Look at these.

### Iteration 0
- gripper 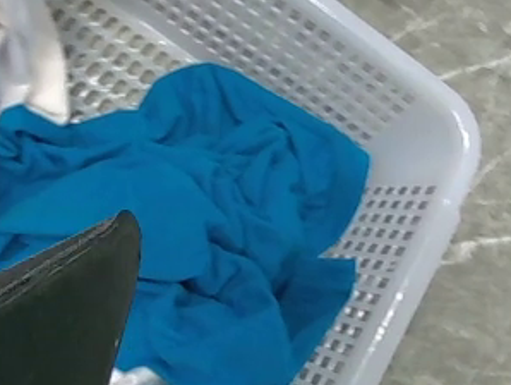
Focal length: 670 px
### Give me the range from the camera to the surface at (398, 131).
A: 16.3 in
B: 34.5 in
A: 16.3 in

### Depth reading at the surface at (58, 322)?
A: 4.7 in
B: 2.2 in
A: 4.7 in

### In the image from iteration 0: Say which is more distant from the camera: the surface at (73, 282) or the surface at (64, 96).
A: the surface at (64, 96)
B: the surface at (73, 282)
A: the surface at (64, 96)


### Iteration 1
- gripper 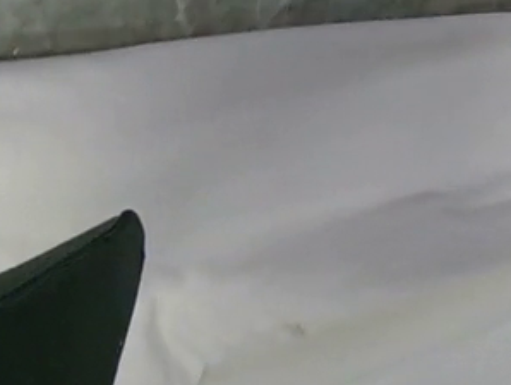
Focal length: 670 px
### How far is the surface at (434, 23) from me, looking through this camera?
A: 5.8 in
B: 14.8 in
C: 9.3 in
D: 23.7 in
C: 9.3 in

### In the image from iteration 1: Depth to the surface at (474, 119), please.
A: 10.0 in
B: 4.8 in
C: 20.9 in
A: 10.0 in

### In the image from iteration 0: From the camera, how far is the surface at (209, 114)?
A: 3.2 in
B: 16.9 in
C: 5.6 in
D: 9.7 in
B: 16.9 in

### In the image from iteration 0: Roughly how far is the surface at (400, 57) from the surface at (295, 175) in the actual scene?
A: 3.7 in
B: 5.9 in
A: 3.7 in

